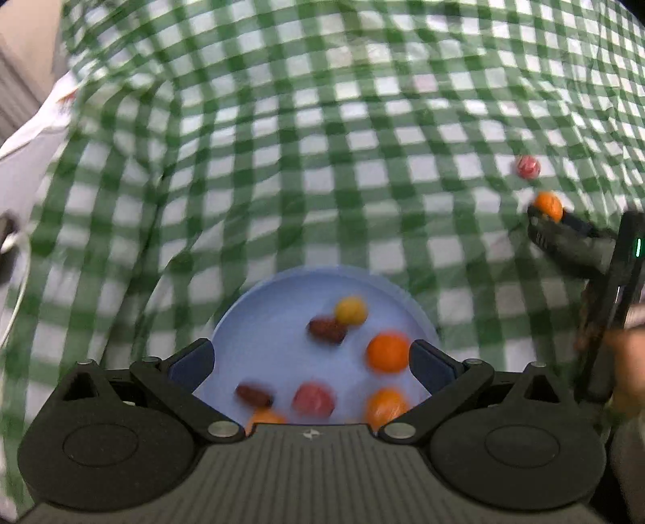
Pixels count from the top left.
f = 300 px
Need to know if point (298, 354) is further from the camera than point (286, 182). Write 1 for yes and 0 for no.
0
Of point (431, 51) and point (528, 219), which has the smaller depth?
Point (528, 219)
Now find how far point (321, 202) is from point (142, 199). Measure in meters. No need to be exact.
Around 0.22 m
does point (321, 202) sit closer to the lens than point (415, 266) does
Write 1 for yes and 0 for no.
0
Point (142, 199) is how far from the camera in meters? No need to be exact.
Around 0.32 m
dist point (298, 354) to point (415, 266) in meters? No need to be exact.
Around 0.13 m
